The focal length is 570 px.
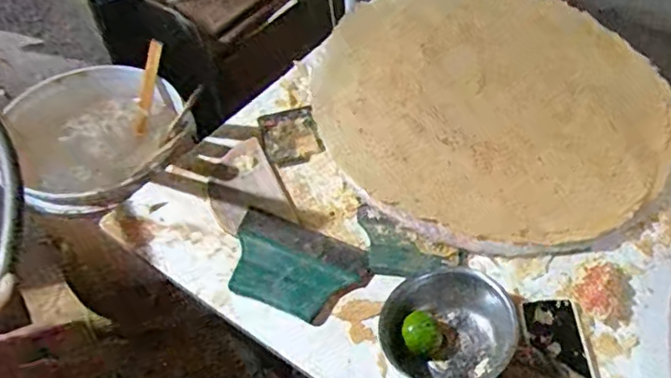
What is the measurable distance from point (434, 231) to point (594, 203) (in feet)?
0.852

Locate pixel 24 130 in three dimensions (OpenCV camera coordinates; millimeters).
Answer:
(-536, -107, 1114)

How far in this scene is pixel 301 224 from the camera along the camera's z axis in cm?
85.5

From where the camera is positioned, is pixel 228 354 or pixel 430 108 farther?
pixel 228 354

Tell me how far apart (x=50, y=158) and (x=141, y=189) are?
11.88 inches

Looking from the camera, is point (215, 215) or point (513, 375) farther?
point (215, 215)

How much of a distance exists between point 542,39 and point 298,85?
18.87 inches

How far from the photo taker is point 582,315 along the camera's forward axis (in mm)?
742

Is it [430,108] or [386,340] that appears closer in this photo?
[386,340]

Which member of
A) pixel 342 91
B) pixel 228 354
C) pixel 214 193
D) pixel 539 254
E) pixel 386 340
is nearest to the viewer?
pixel 386 340

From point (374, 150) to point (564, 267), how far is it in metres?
0.347

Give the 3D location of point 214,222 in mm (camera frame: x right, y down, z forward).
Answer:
(-167, 46, 863)

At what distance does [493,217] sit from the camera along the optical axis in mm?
826

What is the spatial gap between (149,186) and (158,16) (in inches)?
29.43

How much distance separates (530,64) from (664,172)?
1.017 ft

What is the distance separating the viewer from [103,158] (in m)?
1.088

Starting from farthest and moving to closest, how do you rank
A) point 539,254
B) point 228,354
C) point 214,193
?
point 228,354 → point 214,193 → point 539,254

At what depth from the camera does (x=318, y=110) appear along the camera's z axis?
982 mm

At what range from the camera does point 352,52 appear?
3.444 ft

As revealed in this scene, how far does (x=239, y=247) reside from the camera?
842 mm

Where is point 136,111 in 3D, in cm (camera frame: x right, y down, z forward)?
(-34.7, -14.2, 109.6)

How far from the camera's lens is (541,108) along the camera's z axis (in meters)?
0.953

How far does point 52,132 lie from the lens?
1.116 meters
